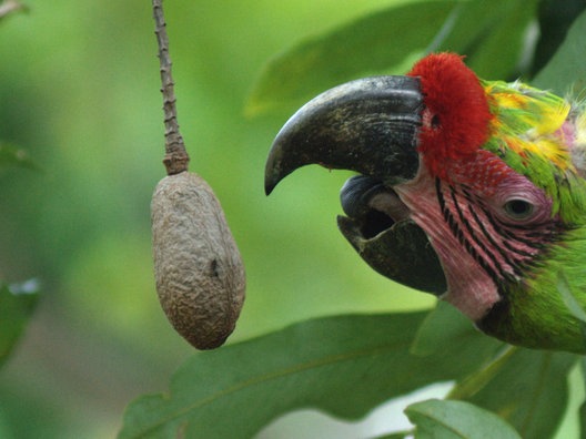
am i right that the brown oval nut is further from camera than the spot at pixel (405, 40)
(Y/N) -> N.
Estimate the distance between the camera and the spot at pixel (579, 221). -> Approx. 63.8 centimetres.
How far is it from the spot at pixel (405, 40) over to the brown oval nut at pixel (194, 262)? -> Approx. 28.5 centimetres.
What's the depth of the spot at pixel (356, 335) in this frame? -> Approx. 75.6 centimetres.
